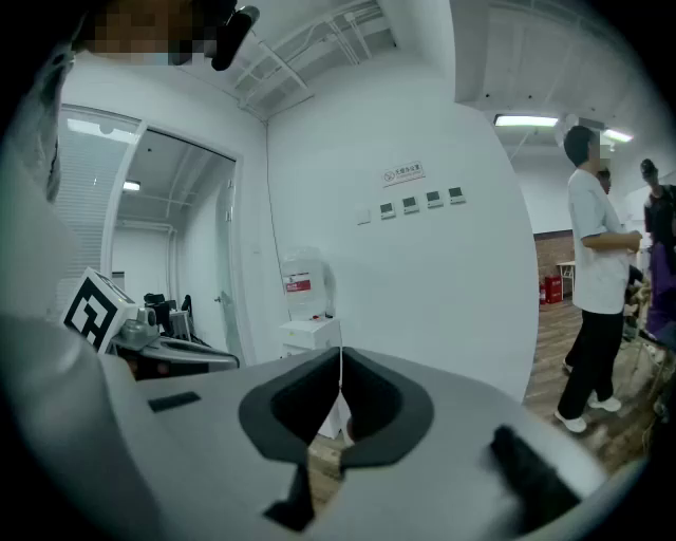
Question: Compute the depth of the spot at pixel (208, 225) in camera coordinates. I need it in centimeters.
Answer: 148.0

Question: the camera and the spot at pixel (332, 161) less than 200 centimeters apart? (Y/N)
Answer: Y

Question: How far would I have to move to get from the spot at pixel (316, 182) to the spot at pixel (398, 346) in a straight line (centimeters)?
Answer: 130.1

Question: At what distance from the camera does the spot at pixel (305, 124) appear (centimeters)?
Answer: 121.3

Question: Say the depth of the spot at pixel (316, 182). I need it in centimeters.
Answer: 114.9

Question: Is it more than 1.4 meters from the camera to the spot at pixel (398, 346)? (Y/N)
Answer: N

